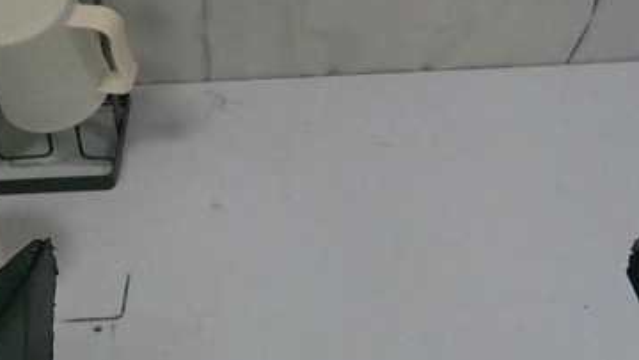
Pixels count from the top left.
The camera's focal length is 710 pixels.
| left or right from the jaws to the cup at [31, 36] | left |
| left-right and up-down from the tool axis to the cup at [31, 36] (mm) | left by 145, down by 116 |
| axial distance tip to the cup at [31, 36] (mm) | 303 |
